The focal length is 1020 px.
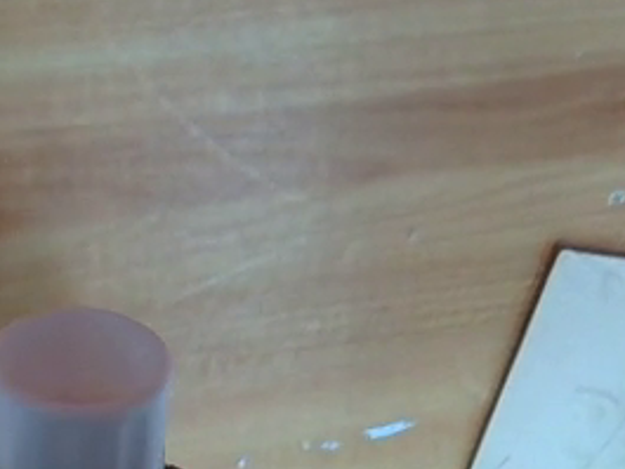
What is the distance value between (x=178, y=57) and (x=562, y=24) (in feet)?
0.194

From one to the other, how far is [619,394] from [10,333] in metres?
0.131

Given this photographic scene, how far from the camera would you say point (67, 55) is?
144mm

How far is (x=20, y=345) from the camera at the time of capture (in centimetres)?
10.0

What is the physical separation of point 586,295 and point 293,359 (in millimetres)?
52

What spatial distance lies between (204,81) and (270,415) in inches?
2.35

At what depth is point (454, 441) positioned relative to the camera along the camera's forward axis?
19.3 cm

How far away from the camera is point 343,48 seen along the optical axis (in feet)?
0.520

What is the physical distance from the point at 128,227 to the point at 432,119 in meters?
0.050

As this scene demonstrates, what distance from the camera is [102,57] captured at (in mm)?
146

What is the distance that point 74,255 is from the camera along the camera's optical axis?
155mm

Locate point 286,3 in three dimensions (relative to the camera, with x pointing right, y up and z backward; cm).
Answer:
(-0.5, 3.3, -15.3)

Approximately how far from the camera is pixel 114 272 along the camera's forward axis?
158 millimetres

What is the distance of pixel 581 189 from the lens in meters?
0.182

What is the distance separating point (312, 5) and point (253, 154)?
0.074 feet

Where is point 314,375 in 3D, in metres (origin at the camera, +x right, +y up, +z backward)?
(0.000, -0.024, -0.177)

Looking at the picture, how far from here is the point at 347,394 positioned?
0.181m

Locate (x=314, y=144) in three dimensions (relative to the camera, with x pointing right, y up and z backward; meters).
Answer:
(0.000, 0.013, -0.162)
